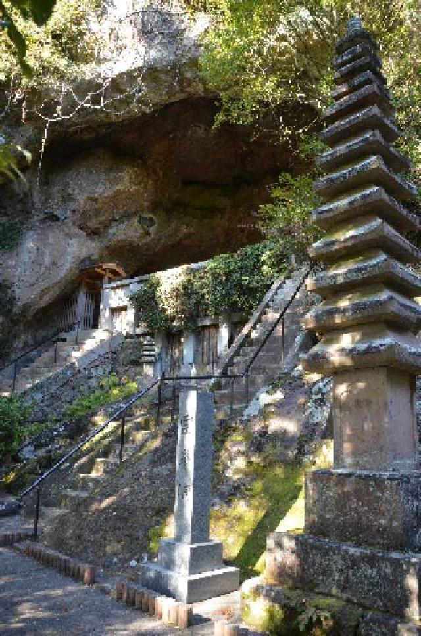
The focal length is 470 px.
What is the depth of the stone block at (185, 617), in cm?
456.6
